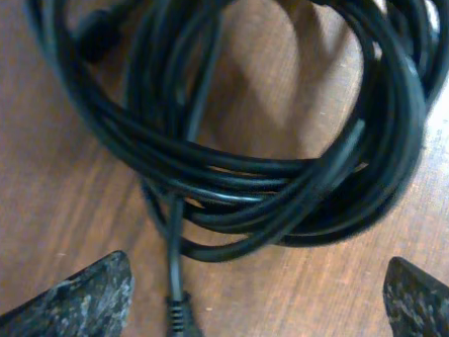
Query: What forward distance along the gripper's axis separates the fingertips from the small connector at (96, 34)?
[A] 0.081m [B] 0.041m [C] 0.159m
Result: A
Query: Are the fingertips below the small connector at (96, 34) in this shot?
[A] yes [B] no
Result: A
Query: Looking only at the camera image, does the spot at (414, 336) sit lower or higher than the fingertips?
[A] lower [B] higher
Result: A
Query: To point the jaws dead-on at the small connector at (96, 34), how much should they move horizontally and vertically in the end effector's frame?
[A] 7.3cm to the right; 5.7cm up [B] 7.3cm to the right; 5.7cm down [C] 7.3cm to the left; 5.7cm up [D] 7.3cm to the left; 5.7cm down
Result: C
